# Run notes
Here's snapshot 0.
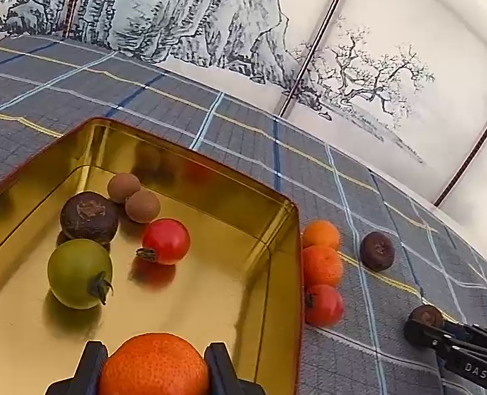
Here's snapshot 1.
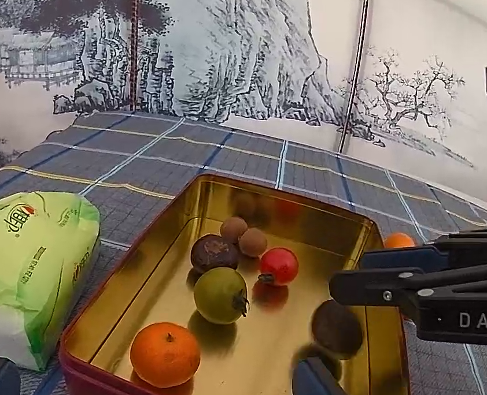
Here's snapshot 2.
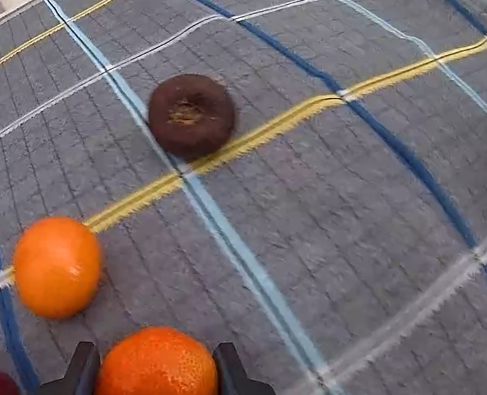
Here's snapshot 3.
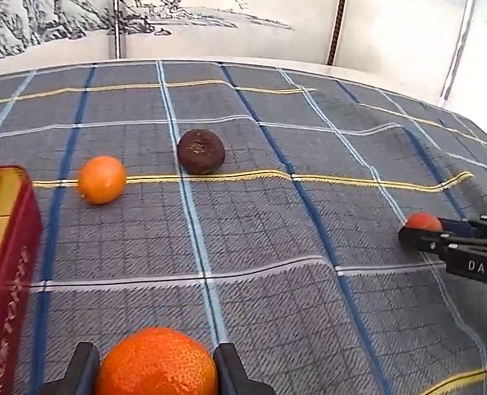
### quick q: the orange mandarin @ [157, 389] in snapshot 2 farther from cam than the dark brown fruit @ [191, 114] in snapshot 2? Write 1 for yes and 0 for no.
0

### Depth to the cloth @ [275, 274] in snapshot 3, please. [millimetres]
231 mm.

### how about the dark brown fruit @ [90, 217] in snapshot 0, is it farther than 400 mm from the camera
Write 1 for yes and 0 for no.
0

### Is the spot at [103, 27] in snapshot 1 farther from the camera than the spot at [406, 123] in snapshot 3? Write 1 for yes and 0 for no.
1

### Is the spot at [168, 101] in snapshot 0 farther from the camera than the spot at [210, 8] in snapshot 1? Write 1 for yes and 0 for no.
0

